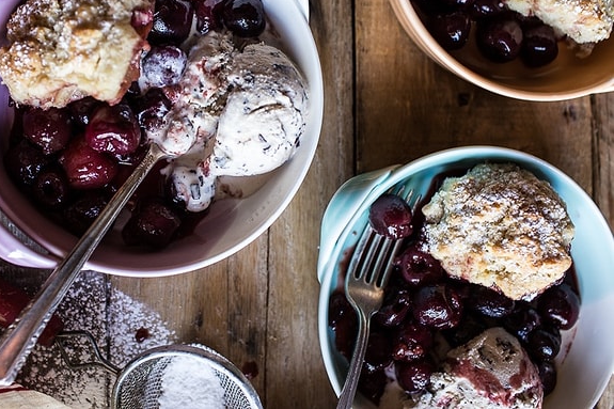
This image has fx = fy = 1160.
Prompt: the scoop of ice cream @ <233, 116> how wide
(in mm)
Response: 58

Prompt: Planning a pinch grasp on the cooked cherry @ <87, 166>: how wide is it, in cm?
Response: 2.5

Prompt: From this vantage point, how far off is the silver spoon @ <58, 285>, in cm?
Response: 47.4

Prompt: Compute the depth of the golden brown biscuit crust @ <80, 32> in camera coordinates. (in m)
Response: 0.470

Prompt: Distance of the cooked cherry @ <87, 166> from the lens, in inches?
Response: 19.9

